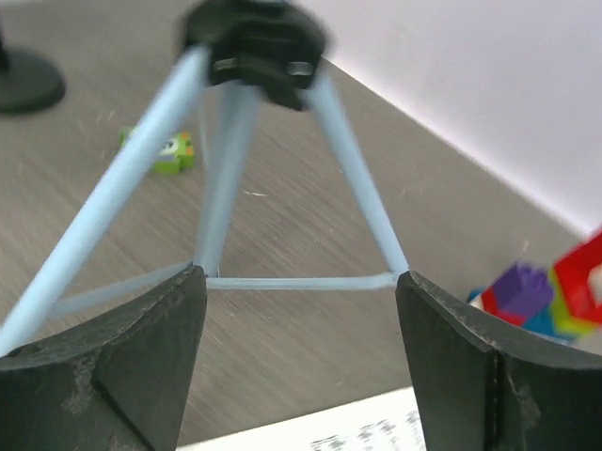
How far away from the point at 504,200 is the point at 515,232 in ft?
0.197

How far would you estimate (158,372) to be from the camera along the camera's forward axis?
104mm

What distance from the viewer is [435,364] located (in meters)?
0.106

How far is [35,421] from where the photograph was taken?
0.058 meters

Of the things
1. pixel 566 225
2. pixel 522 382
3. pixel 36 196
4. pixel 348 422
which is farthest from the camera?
pixel 566 225

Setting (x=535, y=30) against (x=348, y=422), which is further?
(x=535, y=30)

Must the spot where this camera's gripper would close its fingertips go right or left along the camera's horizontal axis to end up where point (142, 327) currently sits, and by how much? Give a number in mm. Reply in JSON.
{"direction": "left", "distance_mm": 36}

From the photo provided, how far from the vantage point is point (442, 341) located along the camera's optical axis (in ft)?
0.330

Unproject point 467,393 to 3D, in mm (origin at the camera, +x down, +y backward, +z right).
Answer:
(36, -85, 36)

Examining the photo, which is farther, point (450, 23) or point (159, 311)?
point (450, 23)

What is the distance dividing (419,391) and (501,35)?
0.571m

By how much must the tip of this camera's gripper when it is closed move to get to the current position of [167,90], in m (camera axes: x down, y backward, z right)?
(-0.072, -0.009, -0.051)

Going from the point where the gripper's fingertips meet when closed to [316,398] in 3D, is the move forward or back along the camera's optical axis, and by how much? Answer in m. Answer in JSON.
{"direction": "forward", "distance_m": 0.170}

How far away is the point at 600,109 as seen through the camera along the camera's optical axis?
1.681 feet

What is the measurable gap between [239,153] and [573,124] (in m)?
0.522

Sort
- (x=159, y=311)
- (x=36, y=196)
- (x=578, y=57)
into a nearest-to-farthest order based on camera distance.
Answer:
(x=159, y=311) < (x=36, y=196) < (x=578, y=57)

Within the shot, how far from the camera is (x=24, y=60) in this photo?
18.08 inches

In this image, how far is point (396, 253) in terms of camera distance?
9.80 inches

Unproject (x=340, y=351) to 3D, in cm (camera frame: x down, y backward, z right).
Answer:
(11.0, -35.2, 3.5)

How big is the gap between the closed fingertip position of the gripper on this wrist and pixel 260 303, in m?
0.221

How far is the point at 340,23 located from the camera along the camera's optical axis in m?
0.669

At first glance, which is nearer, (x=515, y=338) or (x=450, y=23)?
(x=515, y=338)

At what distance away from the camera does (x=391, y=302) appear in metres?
0.401

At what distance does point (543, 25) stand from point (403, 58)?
0.630ft

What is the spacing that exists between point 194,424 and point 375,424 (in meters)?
0.139

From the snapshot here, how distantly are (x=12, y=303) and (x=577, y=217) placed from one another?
2.230 ft

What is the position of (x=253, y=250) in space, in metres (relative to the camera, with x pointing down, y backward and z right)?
(0.024, -0.397, -0.046)
